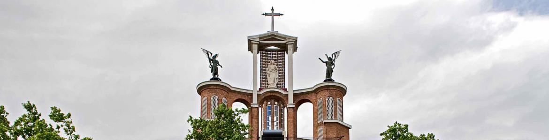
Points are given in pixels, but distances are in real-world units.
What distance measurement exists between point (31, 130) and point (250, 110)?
24051 mm

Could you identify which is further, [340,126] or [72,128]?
[340,126]

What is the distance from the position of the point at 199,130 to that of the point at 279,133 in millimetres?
5907

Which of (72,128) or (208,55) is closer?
(72,128)

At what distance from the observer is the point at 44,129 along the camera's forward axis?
55.9 meters

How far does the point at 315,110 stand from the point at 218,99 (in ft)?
24.6

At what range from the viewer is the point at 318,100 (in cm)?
7738

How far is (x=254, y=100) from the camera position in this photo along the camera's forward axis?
7756 centimetres

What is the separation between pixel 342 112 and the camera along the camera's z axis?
77188 millimetres

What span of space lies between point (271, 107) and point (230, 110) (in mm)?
17215

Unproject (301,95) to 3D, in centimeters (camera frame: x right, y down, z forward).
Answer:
(207, 201, 7838)

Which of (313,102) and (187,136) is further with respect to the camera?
(313,102)

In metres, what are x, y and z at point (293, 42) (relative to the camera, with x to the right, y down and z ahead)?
(1.45, -2.13, 78.75)

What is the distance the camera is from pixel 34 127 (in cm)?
5675

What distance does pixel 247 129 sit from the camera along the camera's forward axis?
6200 cm

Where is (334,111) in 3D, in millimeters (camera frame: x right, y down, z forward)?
(4585, 3140, 76375)

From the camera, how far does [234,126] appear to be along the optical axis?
60625 mm

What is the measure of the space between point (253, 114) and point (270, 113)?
1.50 meters

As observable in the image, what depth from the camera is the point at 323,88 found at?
254ft

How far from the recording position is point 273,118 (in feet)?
255

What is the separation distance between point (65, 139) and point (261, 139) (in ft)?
73.7
